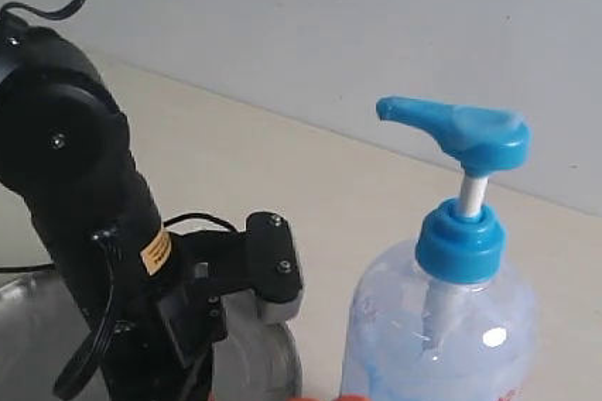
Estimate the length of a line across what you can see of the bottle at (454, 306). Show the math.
Actual span ≈ 8.2 cm
Endpoints: (354, 293), (535, 317)
Span in pixels = √((535 - 354)² + (317 - 293)²) = 183 px
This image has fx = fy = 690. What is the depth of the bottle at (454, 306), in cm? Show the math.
Depth = focal length · actual span / span in pixels = 690 · 8.2 / 183 = 30.9 cm
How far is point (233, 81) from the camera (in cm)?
80.3
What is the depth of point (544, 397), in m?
0.502
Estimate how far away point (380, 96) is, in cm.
72.0
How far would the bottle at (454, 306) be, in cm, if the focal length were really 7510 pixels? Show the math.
Depth = focal length · actual span / span in pixels = 7510 · 8.2 / 183 = 336.5 cm
